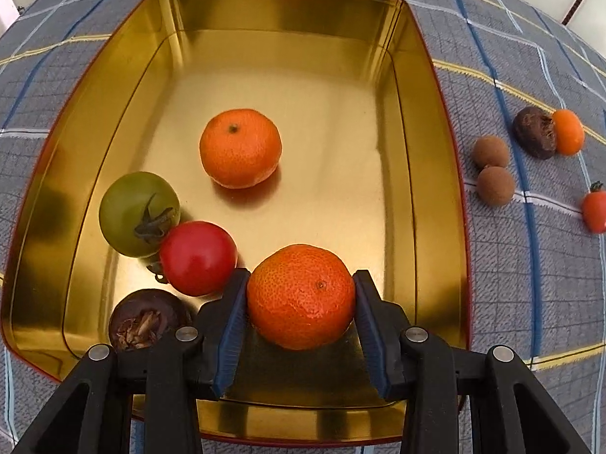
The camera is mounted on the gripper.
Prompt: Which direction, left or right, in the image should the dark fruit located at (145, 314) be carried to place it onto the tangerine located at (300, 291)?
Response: right

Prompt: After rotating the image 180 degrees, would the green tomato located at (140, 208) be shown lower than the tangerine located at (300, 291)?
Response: yes

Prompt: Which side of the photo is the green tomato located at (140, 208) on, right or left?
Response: left

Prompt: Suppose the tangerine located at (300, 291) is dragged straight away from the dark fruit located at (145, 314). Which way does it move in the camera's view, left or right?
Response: right

